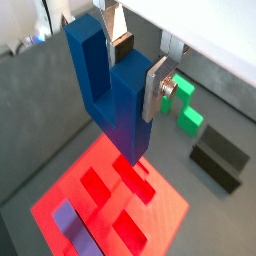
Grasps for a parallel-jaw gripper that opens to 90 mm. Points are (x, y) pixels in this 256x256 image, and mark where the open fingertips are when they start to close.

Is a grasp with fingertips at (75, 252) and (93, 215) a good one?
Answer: No

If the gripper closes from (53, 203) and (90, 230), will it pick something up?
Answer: Yes

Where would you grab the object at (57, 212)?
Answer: [[57, 237], [76, 202]]

